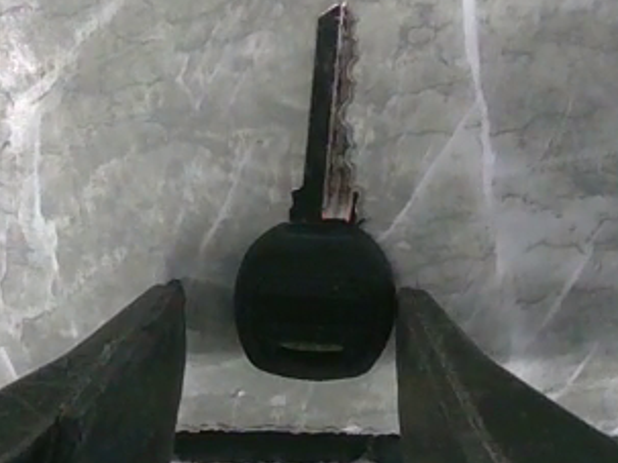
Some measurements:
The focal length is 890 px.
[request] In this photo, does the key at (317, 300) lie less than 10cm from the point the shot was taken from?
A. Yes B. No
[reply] B
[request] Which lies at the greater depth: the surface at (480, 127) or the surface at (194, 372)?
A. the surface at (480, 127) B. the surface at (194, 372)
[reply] B
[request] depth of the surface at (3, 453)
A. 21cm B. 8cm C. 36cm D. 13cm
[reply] B
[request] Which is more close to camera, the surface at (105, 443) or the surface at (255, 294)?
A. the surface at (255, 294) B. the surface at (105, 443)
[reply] B
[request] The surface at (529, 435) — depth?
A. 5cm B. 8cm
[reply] B
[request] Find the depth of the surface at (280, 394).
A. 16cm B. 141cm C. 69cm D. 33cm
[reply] A
